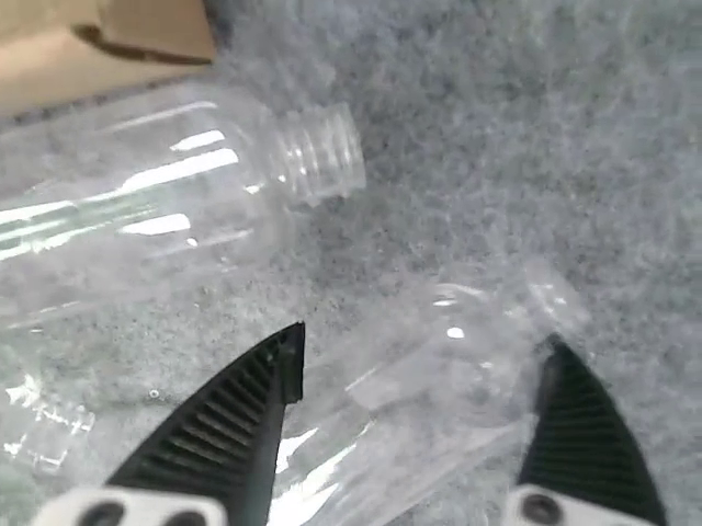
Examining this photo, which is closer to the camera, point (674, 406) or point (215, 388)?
point (215, 388)

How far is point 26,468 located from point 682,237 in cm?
21.1

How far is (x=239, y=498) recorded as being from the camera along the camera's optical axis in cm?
7.9

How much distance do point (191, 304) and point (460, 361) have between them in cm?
7.8

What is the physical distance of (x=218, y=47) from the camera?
11.7 centimetres

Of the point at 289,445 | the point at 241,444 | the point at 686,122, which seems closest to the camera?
the point at 241,444

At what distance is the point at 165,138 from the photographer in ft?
0.411

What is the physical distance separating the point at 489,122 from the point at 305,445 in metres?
0.109

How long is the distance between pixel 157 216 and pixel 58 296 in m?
0.040

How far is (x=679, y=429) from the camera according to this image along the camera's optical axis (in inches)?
5.69

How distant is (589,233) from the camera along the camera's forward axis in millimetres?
127

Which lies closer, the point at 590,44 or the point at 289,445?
the point at 590,44

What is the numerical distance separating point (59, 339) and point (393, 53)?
0.124m

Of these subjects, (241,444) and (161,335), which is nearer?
(241,444)

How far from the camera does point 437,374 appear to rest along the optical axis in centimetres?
14.4

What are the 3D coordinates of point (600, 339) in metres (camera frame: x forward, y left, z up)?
(0.136, -0.066, -0.021)

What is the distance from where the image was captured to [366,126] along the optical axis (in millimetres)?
121

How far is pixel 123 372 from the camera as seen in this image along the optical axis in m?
0.150

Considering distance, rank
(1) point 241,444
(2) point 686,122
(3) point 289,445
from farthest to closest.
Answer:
(3) point 289,445, (2) point 686,122, (1) point 241,444

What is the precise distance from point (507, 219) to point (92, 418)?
13.9 cm

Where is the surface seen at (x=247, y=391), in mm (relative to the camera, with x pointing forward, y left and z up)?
(104, 24, -27)

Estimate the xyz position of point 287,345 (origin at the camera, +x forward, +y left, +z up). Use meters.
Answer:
(0.122, 0.018, -0.020)

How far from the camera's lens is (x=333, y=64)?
4.60 inches
